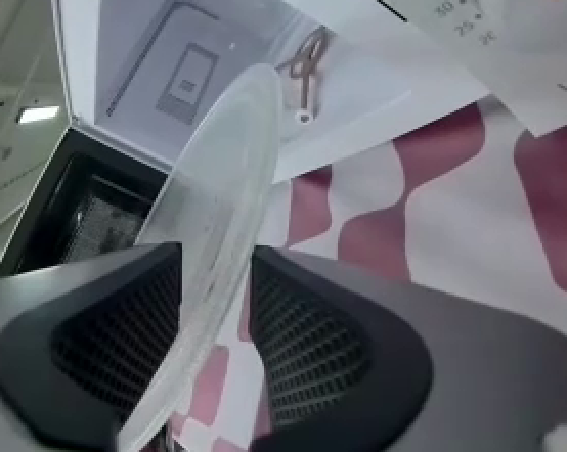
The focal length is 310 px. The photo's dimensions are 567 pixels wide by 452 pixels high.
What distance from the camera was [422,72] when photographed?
13.4 cm

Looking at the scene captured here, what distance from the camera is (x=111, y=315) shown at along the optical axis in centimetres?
7.9

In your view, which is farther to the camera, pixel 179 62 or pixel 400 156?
pixel 179 62

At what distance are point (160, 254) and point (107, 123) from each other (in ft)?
0.954

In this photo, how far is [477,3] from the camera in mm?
65

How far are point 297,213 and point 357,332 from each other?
0.240 meters

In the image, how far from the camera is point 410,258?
0.198 metres

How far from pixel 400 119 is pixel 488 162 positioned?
5.6 centimetres

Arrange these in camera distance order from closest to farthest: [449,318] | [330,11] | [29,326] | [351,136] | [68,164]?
1. [29,326]
2. [449,318]
3. [330,11]
4. [351,136]
5. [68,164]

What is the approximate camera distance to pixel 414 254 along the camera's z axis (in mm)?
196

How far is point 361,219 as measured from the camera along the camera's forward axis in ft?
0.788

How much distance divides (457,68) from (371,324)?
0.118 meters

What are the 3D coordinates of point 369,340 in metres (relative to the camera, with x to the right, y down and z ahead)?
(0.020, 0.027, 0.075)

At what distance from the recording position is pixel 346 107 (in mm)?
211

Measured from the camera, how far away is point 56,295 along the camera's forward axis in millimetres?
70

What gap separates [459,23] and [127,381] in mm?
147

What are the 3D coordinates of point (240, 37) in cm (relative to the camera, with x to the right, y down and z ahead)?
(-5.7, -27.6, 39.5)

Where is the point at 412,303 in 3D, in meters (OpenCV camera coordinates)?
(0.034, 0.022, 0.087)

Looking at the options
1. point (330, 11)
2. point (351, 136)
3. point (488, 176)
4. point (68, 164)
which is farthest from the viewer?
point (68, 164)

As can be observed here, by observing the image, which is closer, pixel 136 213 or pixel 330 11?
pixel 330 11

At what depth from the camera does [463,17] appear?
7.1 centimetres

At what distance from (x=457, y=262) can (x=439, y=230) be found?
0.072ft

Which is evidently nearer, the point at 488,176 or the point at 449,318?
the point at 449,318
